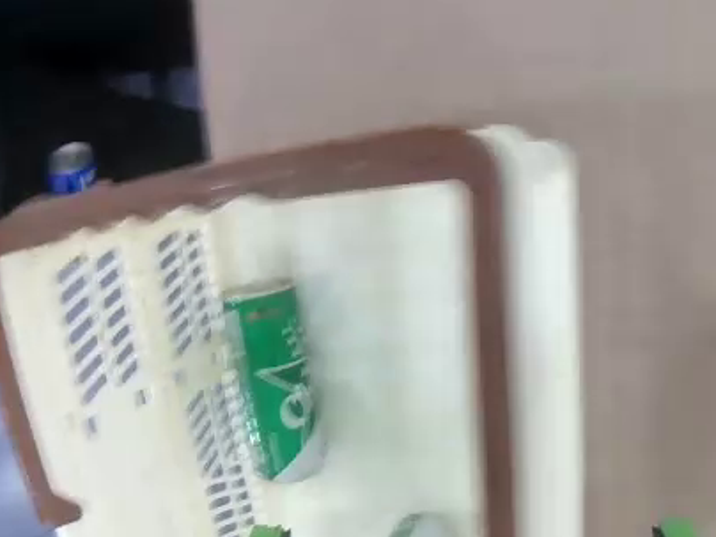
Tell me the distance from the viewpoint to the basket at (431, 238). In m, please. Round it. 0.39 metres or so.
Work out how far the basket at (431, 238) is from the green can at (263, 314). In m, please. Round it. Around 0.11 metres, point to point.
the green can at (263, 314) how wide
In m, please. Round it. It measures about 0.04 metres.
how far away is the green can at (263, 314) from the camera in this shot
In m, please. Round it. I'd say 0.38 metres.
